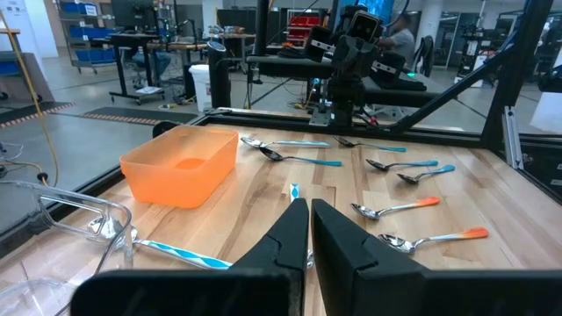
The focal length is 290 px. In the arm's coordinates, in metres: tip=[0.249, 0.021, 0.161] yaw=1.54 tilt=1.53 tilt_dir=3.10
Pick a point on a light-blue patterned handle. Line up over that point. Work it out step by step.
Light-blue patterned handle: at (207, 262)
Where the gripper would land: below the image
Gap right in the image ≈ -0.083 m
Gap up in the image ≈ 0.144 m
Image right, in the arm's axes = (cos(yaw), sin(yaw)) = (cos(1.54), sin(1.54)) = (0.031, 1.000)
Image up, in the arm's axes = (-sin(yaw), cos(yaw)) = (-1.000, 0.031)
Move = gap right × image right + gap up × image up = -0.083 × (0.031, 1.000) + 0.144 × (-1.000, 0.031) = (-0.147, -0.079) m
Goal = tip + move = (0.249, 0.021) + (-0.147, -0.079) = (0.102, -0.058) m
Distance to move = √((-0.147)² + (-0.079)²) = 0.167 m
Already lined up (within 0.02 m)? 0.167 ≥ 0.02, so no
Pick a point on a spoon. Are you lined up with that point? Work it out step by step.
Spoon: at (407, 246)
Where the gripper would land: below the image
Gap right in the image ≈ 0.144 m
Gap up in the image ≈ 0.178 m
Image right, in the arm's axes = (cos(yaw), sin(yaw)) = (cos(1.54), sin(1.54)) = (0.031, 1.000)
Image up, in the arm's axes = (-sin(yaw), cos(yaw)) = (-1.000, 0.031)
Move = gap right × image right + gap up × image up = 0.144 × (0.031, 1.000) + 0.178 × (-1.000, 0.031) = (-0.174, 0.150) m
Goal = tip + move = (0.249, 0.021) + (-0.174, 0.150) = (0.075, 0.171) m
Distance to move = √((-0.174)² + 0.150²) = 0.230 m
Lined up (within 0.02 m)? 0.230 ≥ 0.02, so no
